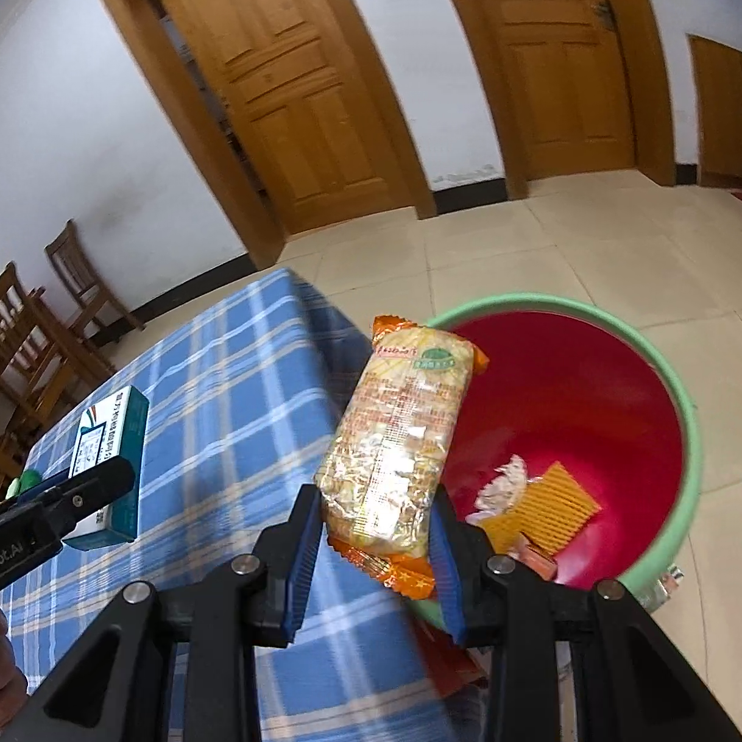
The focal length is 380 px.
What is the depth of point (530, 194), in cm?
149.8
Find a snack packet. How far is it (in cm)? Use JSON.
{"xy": [377, 478], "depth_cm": 11.6}
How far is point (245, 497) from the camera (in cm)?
22.7
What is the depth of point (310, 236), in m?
1.96
